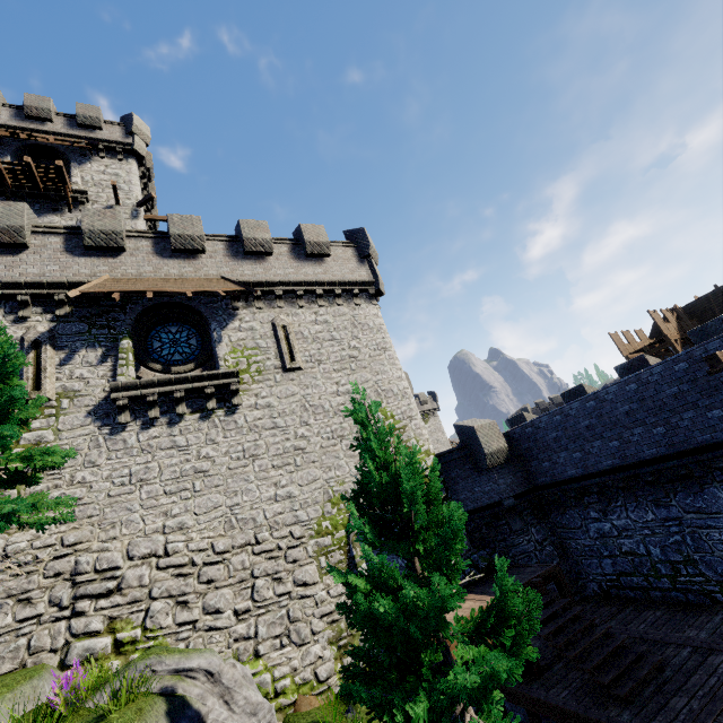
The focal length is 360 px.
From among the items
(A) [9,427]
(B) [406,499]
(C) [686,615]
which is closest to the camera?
(B) [406,499]

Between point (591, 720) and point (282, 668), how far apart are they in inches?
301

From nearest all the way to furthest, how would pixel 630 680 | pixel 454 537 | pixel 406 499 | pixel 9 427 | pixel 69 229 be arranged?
1. pixel 454 537
2. pixel 406 499
3. pixel 9 427
4. pixel 630 680
5. pixel 69 229

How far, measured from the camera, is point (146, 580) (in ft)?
32.8

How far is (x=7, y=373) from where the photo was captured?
8.46m

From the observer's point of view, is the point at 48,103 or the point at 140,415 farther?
the point at 48,103

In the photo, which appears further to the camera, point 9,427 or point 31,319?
point 31,319

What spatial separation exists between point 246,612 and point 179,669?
13.9 ft

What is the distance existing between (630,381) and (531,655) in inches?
380

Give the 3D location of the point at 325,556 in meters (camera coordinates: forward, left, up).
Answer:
(12.54, 1.23, -6.76)

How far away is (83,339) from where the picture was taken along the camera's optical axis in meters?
12.9

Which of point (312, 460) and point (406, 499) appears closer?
point (406, 499)

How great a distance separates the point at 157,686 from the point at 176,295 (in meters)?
11.9

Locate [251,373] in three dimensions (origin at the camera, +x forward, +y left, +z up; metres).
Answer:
(14.67, 4.47, -0.48)

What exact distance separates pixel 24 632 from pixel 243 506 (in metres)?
5.67

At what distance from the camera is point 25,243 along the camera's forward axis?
1306cm

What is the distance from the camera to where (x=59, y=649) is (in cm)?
872

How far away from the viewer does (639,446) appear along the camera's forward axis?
11.9m

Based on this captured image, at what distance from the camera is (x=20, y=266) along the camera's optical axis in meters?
12.9

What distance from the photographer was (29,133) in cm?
2130

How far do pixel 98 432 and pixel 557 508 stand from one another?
689 inches

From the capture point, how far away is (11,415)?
7.58m

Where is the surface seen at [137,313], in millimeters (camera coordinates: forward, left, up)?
(14000, 8684, 1859)
